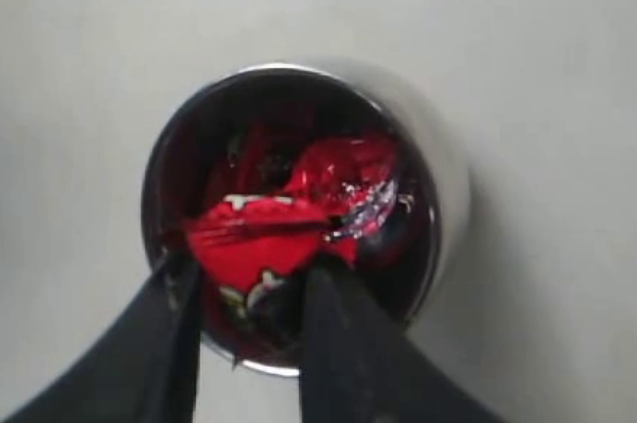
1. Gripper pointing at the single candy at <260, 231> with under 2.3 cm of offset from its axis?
Yes
